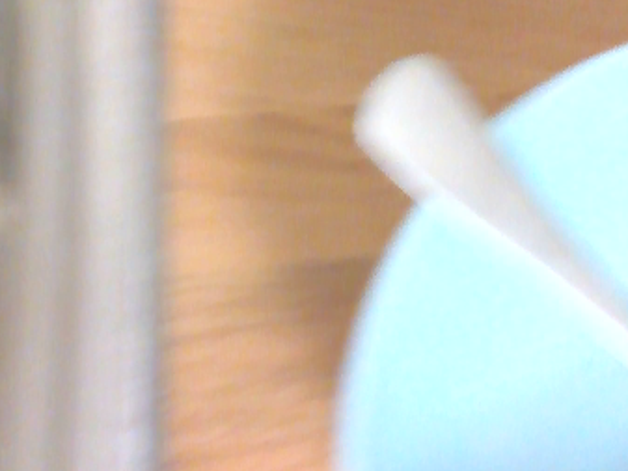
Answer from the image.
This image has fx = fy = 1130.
Operator: Estimate depth: the spot at pixel x=349, y=138. I need it in centimetres.
Robot: The depth is 35.0cm.
Operator: Estimate the real-world distance between the spot at pixel x=578, y=36 and the spot at pixel x=241, y=136. I need it in centimetres.
Robot: Somewhere around 11.3cm.
Operator: If I drew a straight line from the spot at pixel x=77, y=309 to the spot at pixel x=349, y=138, how long would it be? I need it in centimetres.
Robot: Roughly 9.7cm.
Operator: Estimate how far the spot at pixel x=274, y=129 lies from the spot at pixel x=103, y=317 in the physical scene. I need it in centimetres.
Robot: 7.9cm
